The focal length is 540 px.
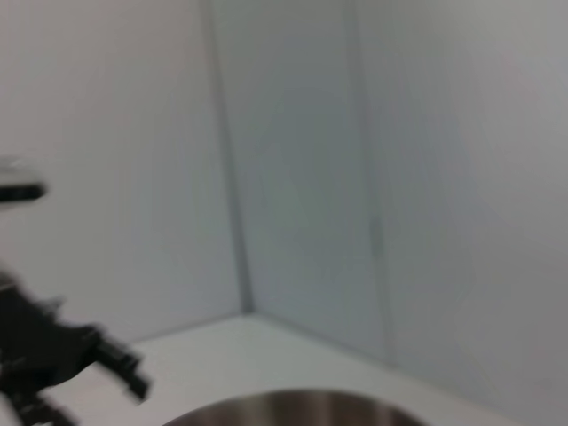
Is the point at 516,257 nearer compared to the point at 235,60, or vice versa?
the point at 516,257

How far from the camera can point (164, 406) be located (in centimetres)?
59.4

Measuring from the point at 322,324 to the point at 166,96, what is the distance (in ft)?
1.39

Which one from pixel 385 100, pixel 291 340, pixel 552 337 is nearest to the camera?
pixel 552 337

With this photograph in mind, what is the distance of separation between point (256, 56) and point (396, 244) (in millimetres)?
353

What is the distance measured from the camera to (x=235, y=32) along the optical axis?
80.5 cm

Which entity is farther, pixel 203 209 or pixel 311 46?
pixel 203 209

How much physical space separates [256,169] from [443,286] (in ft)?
1.22

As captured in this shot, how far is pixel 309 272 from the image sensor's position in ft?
2.46

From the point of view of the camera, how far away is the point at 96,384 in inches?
25.92

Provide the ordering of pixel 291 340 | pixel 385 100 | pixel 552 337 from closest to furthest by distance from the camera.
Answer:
pixel 552 337, pixel 385 100, pixel 291 340

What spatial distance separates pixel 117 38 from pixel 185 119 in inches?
5.93

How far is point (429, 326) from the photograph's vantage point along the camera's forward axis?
1.884ft

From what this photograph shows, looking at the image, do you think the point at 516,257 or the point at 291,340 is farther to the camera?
the point at 291,340

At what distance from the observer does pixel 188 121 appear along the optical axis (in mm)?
864

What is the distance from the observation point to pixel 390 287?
618 millimetres

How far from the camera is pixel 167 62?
83.8 cm

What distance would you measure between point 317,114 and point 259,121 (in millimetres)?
139

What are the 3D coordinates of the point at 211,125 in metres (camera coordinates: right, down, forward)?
(-0.129, -0.146, 0.882)

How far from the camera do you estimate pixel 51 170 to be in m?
0.77

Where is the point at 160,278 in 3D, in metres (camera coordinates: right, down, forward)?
(-0.208, 0.103, 0.863)

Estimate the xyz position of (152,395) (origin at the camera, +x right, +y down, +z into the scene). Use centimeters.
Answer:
(-15.7, 20.7, 61.9)

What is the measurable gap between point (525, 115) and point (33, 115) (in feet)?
2.07
